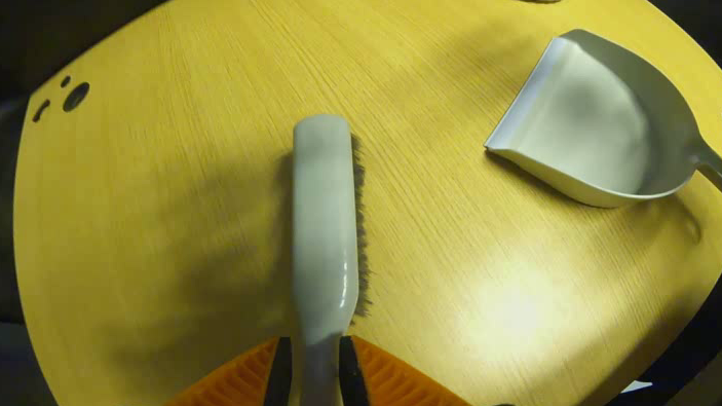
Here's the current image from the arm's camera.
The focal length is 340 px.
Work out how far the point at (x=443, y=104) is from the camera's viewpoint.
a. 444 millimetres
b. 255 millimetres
b. 255 millimetres

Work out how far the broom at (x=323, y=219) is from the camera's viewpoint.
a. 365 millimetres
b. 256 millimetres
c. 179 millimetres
c. 179 millimetres

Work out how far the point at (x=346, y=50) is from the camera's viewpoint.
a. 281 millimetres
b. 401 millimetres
a. 281 millimetres

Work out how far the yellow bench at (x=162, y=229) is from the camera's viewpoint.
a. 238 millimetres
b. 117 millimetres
a. 238 millimetres

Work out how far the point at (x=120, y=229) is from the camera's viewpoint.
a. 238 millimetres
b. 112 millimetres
a. 238 millimetres

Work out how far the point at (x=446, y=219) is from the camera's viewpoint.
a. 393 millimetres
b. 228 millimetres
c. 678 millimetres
b. 228 millimetres

